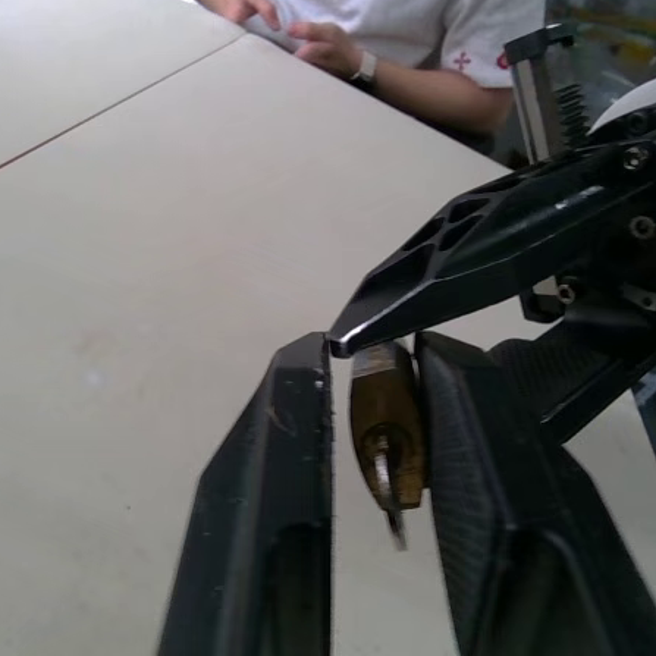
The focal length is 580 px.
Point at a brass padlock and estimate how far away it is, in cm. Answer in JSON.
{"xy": [385, 411], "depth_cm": 8.8}
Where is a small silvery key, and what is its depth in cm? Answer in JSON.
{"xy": [392, 502], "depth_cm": 8.4}
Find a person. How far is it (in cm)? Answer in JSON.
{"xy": [392, 12], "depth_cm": 77.7}
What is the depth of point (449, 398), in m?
0.077
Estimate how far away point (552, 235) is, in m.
0.107
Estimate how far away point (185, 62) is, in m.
0.446
